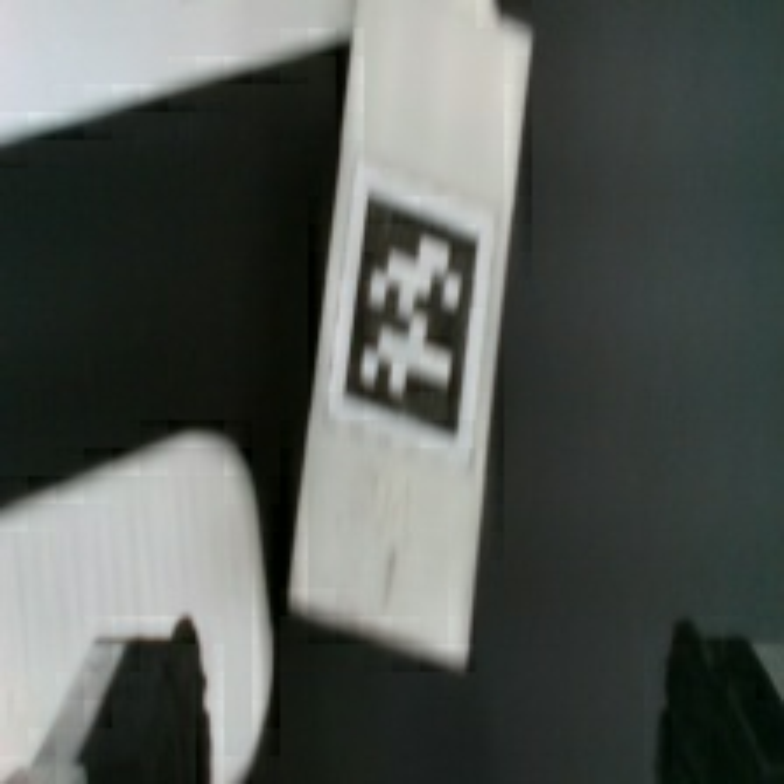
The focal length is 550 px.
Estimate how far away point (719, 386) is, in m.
0.131
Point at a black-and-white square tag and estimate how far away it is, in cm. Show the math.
Position in the image: (411, 306)
Opposite edges: (341, 301), (480, 318)
Apparent span = √((480 − 341)² + (318 − 301)²) = 140 px
True span ≈ 2.4 cm
Distance from the camera = focal length × true span ÷ apparent span = 550 × 2.4 ÷ 140 = 9.4 cm
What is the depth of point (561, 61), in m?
0.129
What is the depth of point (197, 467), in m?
0.100
